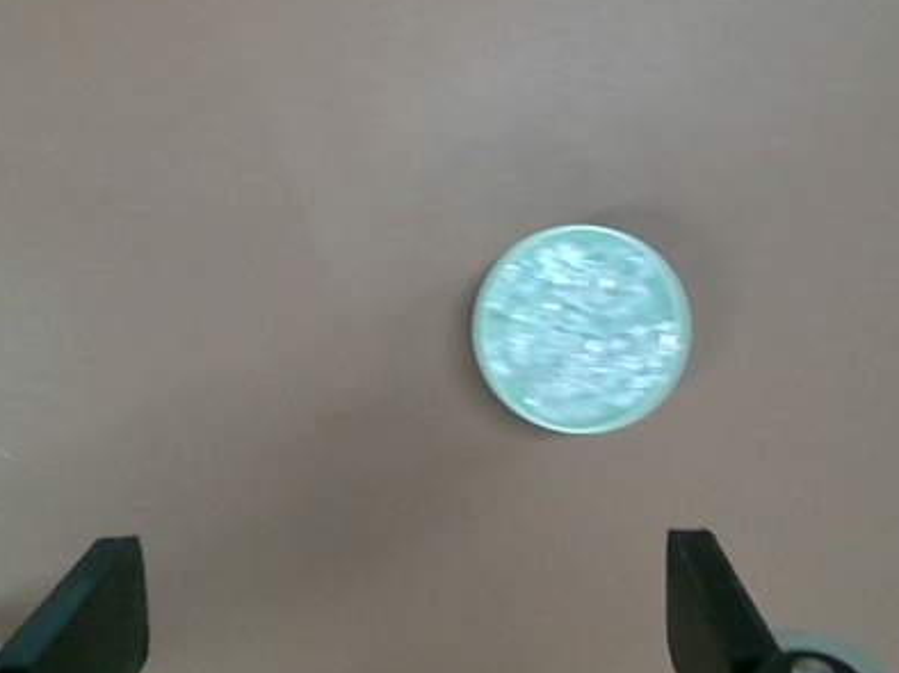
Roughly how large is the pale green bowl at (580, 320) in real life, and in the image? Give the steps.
Real span ≈ 13.9 cm
Edges: (473, 328), (690, 328)
Span in the image = 690 - 473 = 217 px
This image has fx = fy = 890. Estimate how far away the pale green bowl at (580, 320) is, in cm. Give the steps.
Depth = focal length · real span / span in the image = 890 · 13.9 / 217 = 57.0 cm
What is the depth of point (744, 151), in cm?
61.7
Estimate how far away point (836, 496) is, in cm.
62.3
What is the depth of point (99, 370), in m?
0.620
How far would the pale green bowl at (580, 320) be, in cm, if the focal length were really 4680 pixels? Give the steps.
Depth = focal length · real span / span in the image = 4680 · 13.9 / 217 = 299.8 cm
